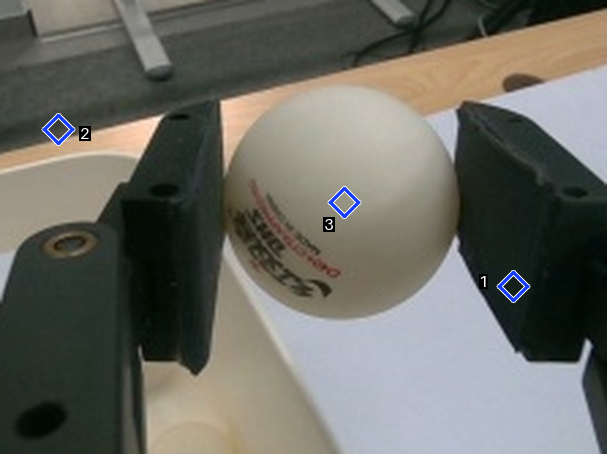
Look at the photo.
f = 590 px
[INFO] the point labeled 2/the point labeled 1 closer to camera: the point labeled 1
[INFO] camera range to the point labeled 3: 4.0 inches
